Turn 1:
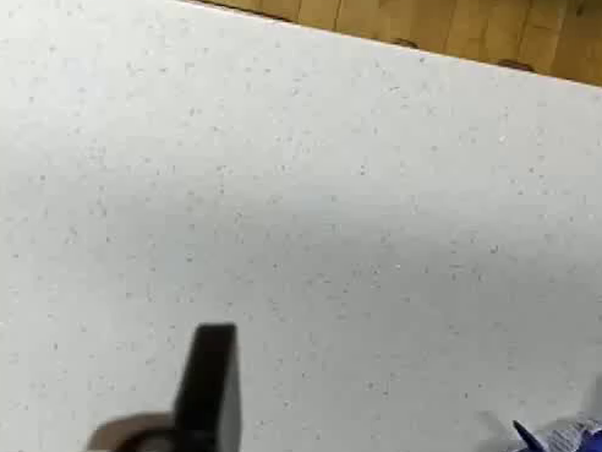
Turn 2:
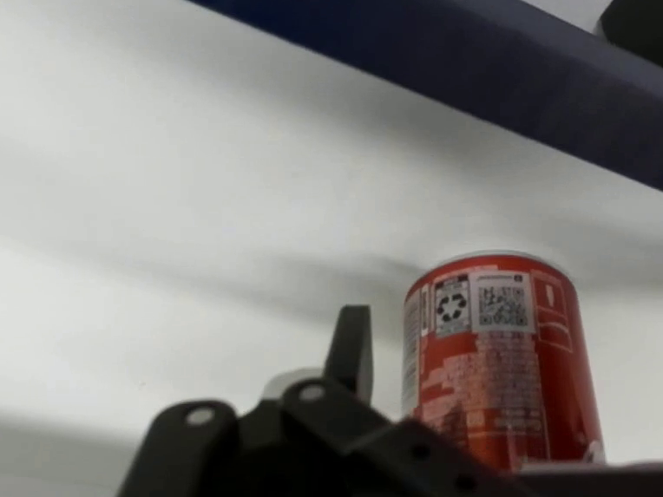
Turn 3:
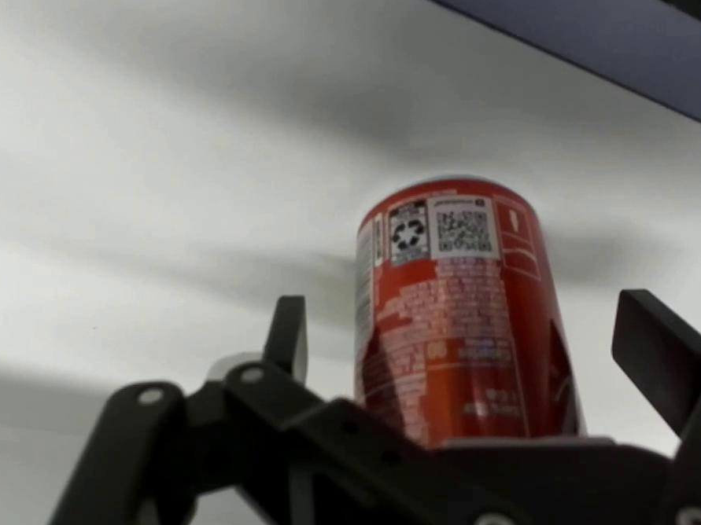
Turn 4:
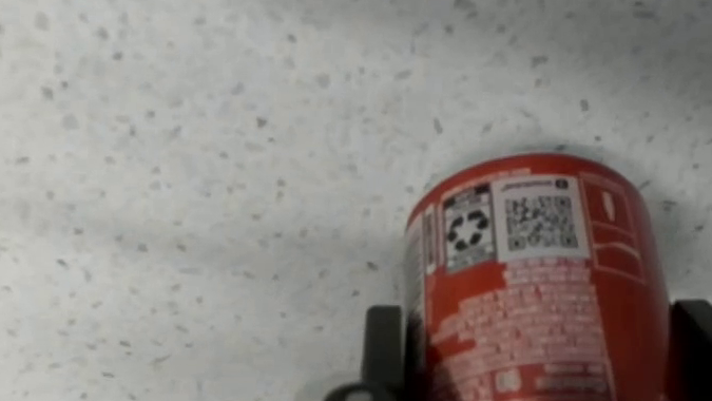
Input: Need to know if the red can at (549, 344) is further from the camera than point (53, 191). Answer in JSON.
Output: {"answer": false}
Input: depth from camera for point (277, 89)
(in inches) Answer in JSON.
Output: {"answer_in": 6.7}
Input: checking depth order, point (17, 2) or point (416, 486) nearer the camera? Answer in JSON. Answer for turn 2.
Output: {"answer": "point (416, 486)"}
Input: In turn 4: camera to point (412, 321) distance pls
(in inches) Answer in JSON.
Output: {"answer_in": 6.3}
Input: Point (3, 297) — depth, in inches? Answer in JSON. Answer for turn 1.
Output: {"answer_in": 21.7}
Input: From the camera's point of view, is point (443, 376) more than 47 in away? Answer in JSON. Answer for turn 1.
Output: {"answer": false}
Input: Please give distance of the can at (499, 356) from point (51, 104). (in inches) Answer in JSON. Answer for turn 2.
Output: {"answer_in": 5.3}
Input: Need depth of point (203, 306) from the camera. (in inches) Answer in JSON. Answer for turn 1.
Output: {"answer_in": 22.1}
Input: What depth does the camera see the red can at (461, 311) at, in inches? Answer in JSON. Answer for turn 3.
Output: {"answer_in": 5.5}
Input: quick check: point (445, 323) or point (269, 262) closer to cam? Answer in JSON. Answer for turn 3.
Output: {"answer": "point (445, 323)"}
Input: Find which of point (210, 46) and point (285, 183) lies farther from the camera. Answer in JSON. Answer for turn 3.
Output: {"answer": "point (285, 183)"}
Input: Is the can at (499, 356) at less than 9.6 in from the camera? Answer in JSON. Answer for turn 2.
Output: {"answer": true}
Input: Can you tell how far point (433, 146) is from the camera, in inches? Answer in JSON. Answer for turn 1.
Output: {"answer_in": 21.6}
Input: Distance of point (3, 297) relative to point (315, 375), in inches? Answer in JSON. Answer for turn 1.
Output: {"answer_in": 7.9}
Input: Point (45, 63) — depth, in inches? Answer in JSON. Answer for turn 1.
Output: {"answer_in": 20.5}
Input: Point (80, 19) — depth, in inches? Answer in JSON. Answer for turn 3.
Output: {"answer_in": 5.2}
